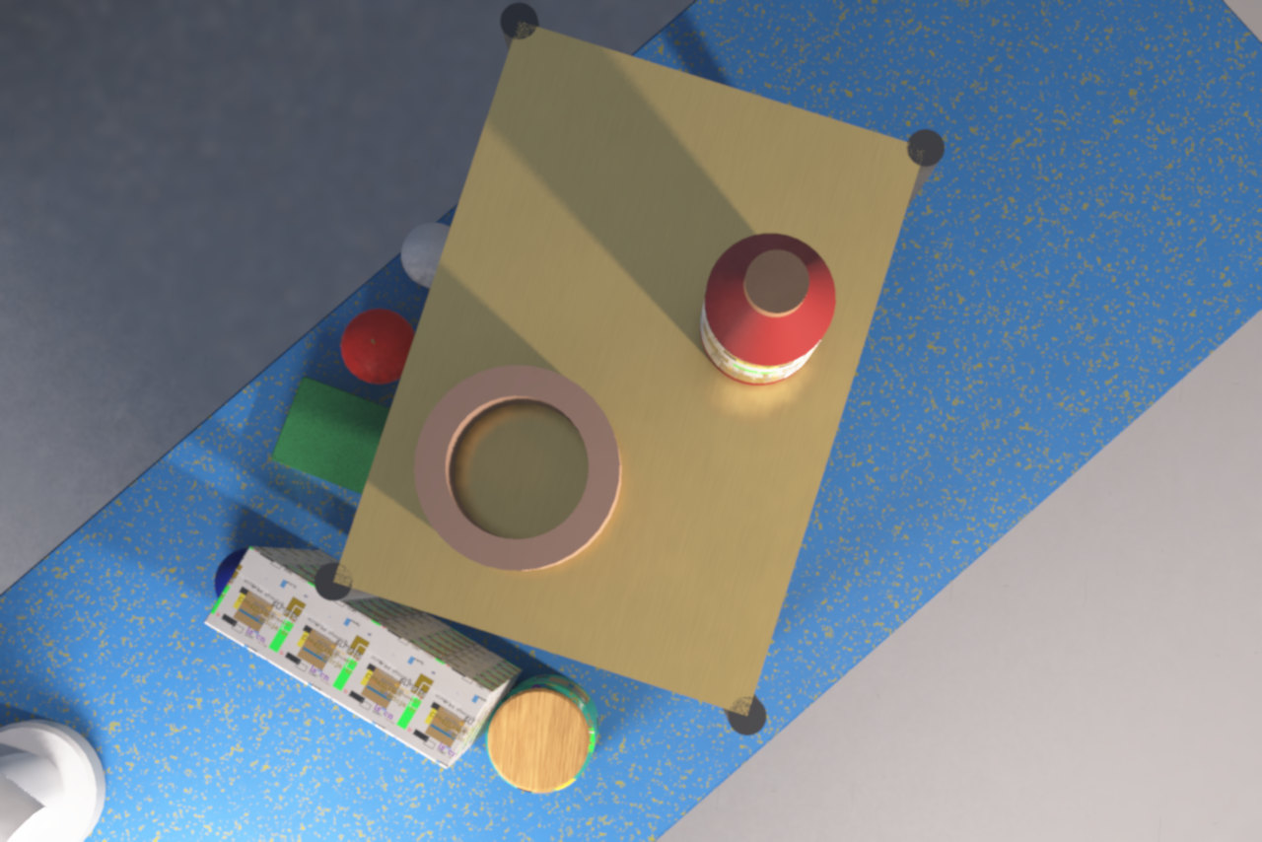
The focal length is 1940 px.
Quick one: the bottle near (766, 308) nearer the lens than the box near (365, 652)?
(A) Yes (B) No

(A)

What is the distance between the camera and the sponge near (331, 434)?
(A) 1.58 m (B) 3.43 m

(A)

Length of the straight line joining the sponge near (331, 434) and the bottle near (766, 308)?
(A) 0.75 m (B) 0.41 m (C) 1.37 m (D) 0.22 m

(A)

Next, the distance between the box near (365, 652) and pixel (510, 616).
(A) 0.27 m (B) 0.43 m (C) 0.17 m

(A)

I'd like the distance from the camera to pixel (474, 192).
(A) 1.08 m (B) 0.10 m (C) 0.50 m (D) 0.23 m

(A)

